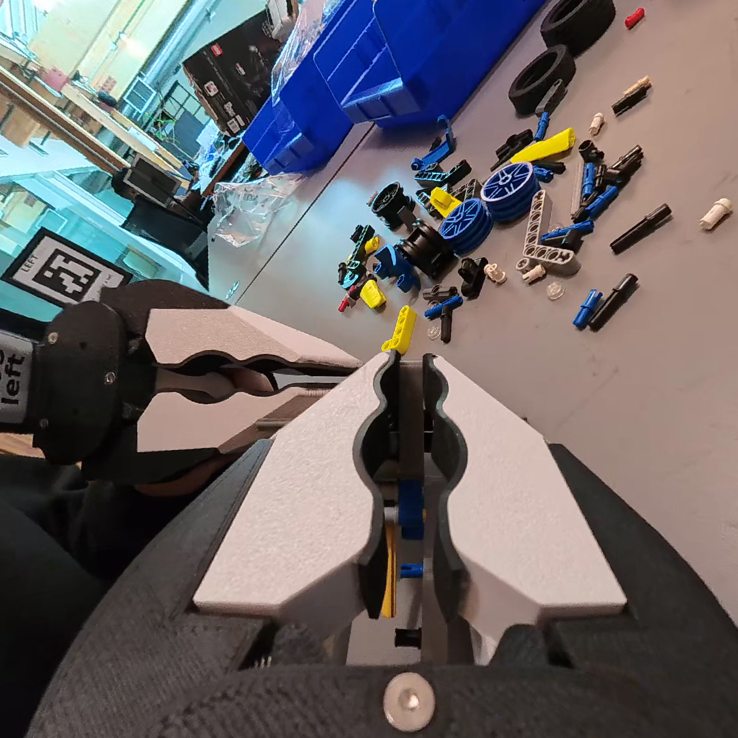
Query: From where this photo was taken, how far away is point (x=28, y=626)? Don't use digits.
Result: Twenty-three centimetres.
Query: In the actual world, point (x=71, y=468) is how far from point (x=251, y=247)? Don't use digits.
Result: Forty-nine centimetres.
Query: Under 80 centimetres from the camera, point (x=71, y=468)? Return a boolean.
Result: True
Query: What's the depth to point (x=402, y=690)? Don't use digits.
Result: Five centimetres.
